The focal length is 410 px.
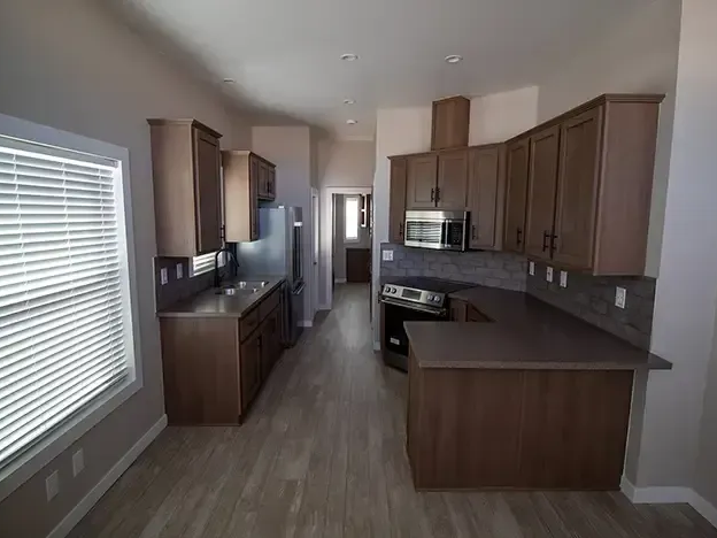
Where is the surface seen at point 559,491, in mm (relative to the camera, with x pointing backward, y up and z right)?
(-2428, -1311, 1183)

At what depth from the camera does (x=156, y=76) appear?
122 inches

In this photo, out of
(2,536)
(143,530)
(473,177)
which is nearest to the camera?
(2,536)

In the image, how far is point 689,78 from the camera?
6.70 ft

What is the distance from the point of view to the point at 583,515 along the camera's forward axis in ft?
7.37

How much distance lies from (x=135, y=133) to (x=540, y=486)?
3.40 metres

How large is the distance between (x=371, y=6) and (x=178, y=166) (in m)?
1.72

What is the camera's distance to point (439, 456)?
7.91 feet

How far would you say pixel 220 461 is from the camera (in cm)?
276

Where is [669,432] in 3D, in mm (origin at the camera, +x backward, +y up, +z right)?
(-2298, -917, 1740)

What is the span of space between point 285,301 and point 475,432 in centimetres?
291

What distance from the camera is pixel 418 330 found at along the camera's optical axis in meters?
2.70

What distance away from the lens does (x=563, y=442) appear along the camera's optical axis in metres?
2.38

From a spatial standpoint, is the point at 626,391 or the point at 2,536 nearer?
the point at 2,536

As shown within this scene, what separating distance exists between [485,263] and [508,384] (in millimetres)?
2108

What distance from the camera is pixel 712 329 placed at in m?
2.19

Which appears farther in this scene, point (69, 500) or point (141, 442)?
point (141, 442)

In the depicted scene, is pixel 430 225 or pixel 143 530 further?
pixel 430 225

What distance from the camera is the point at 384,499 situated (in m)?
2.39

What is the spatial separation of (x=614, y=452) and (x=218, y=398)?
269 cm

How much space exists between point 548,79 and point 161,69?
124 inches

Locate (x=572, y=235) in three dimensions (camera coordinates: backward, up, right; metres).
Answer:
(-2.46, 0.20, 1.28)

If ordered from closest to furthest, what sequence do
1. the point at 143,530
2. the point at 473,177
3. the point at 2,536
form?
the point at 2,536 → the point at 143,530 → the point at 473,177
